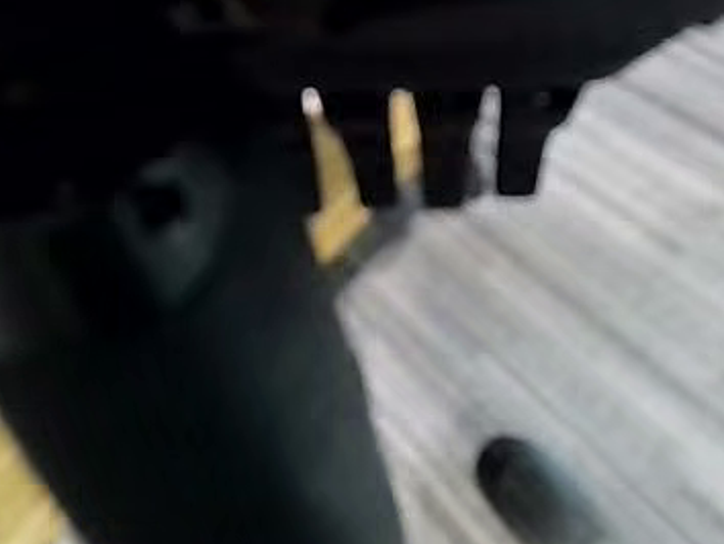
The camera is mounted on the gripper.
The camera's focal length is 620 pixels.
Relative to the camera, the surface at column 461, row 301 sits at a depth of 59.0 cm.
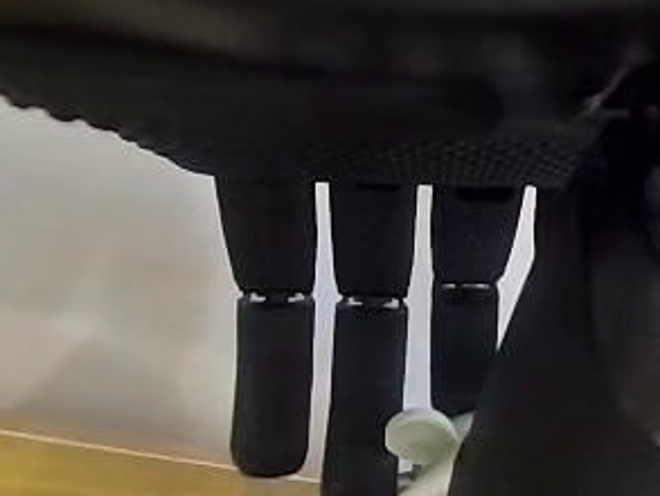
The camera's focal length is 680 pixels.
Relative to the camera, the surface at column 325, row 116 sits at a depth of 6.7 cm.
